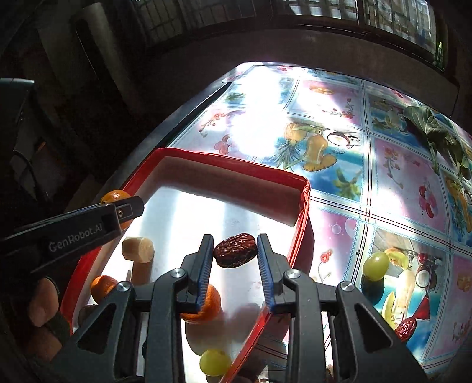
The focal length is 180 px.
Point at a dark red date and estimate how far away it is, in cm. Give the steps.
Position in the image: (235, 250)
Edge pixels: (229, 237), (242, 265)
Span in the image = √((242 − 229)² + (265 − 237)²) = 31 px
Actual span ≈ 2.0 cm
Distance = focal length × actual span / span in the image = 180 × 2.0 / 31 = 11.6 cm
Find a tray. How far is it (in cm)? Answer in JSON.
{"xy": [303, 200], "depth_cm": 14.4}
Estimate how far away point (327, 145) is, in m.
0.208
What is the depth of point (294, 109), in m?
0.268
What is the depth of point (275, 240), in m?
0.155
